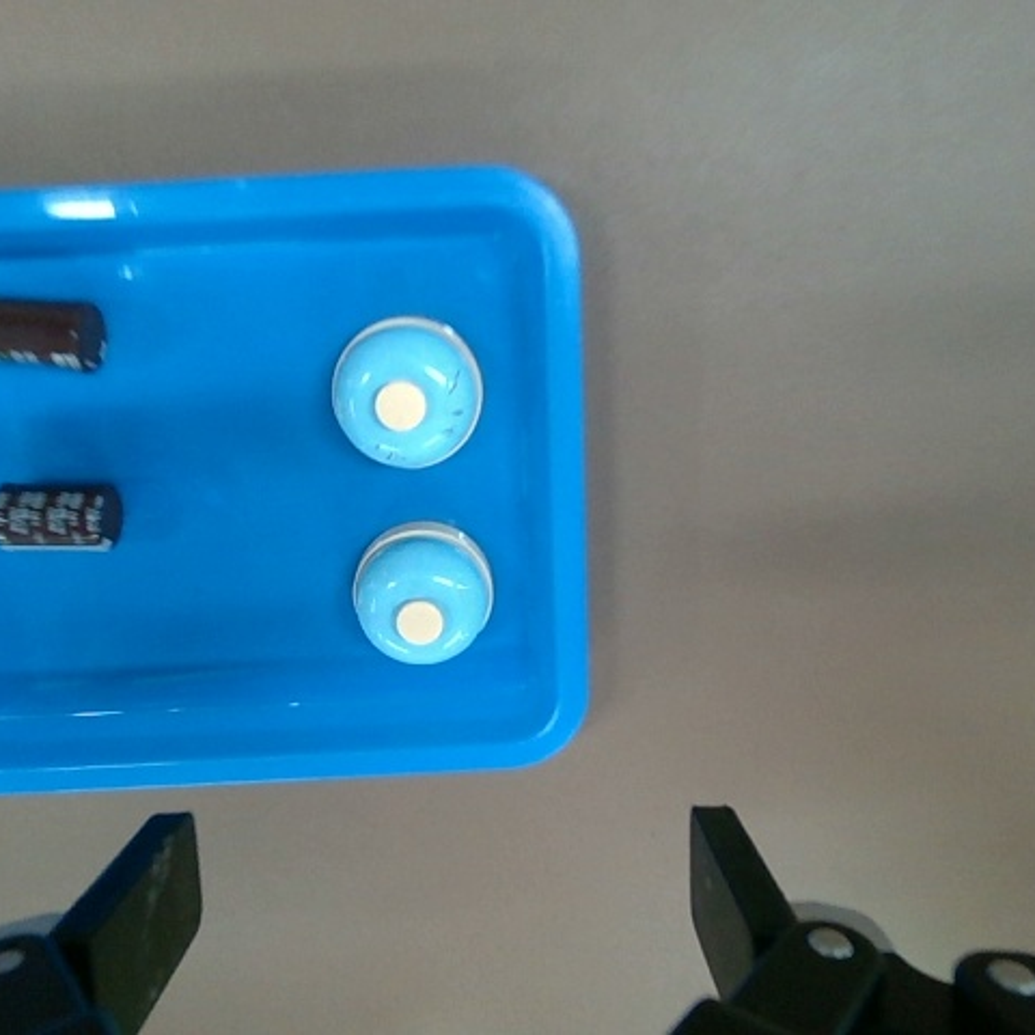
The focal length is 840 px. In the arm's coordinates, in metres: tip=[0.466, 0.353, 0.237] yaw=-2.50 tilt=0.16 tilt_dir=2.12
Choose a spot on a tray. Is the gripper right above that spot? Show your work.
Tray: pixel (199, 652)
Going straight down, the gripper lands at: (477, 514)
Gap right in the image ≈ -0.136 m
Gap up in the image ≈ -0.068 m
Image right, in the arm's axes = (cos(yaw), sin(yaw)) = (cos(-2.50), sin(-2.50)) = (-0.801, -0.598)
Image up, in the arm's axes = (-sin(yaw), cos(yaw)) = (0.598, -0.801)
Move = gap right · image right + gap up · image up = -0.136 · (-0.801, -0.598) + (-0.068) · (0.598, -0.801) = (0.068, 0.136) m
Goal = tip + move = (0.466, 0.353) + (0.068, 0.136) = (0.534, 0.489) m
Length of the move = √(0.068² + 0.136²) = 0.152 m
Lined up (within 0.02 m)? 0.152 ≥ 0.02, so no
